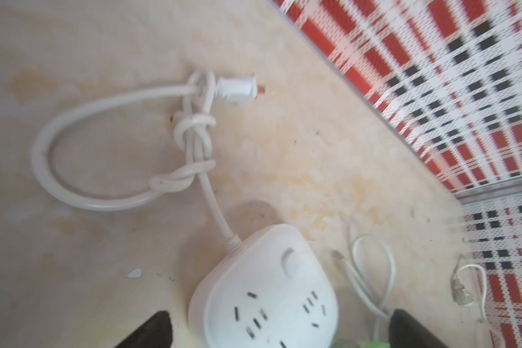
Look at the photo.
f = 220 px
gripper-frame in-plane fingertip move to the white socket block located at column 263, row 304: left 1.0 centimetres, down 3.8 centimetres
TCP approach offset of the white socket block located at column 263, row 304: 4.1 centimetres
